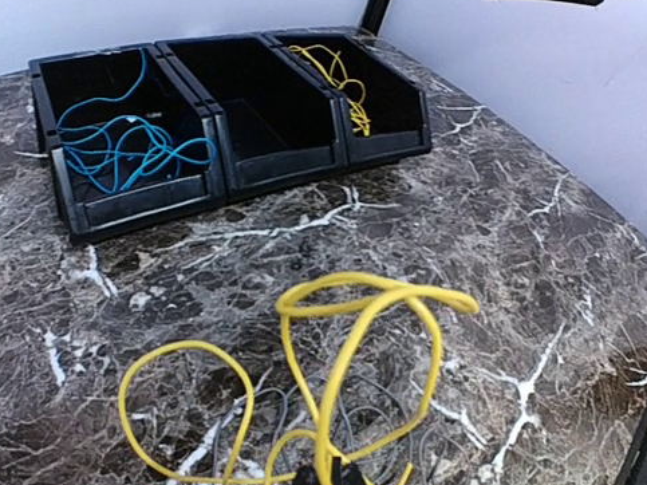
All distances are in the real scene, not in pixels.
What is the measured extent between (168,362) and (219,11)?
55.9cm

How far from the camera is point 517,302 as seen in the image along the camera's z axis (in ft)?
1.275

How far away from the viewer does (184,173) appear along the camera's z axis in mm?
333

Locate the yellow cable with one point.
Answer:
(358, 331)

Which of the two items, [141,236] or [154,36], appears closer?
[141,236]

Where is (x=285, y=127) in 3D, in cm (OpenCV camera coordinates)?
(-3.7, -11.3, 44.5)

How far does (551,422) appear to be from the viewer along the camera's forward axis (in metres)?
0.305

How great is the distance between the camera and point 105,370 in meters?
0.249

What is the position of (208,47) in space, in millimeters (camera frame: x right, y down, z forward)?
(-114, -193, 419)

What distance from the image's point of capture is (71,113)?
37.1 cm

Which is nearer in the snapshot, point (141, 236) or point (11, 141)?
point (141, 236)

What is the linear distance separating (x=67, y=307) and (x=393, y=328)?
23.0 centimetres

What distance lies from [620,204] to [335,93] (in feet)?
1.772

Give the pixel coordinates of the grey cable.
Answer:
[268,391]

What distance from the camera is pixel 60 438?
0.694ft

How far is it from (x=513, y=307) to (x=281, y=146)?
267 mm

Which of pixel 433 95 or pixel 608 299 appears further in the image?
pixel 433 95

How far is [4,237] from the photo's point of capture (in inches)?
11.31

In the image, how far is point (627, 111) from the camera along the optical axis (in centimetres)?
58.3
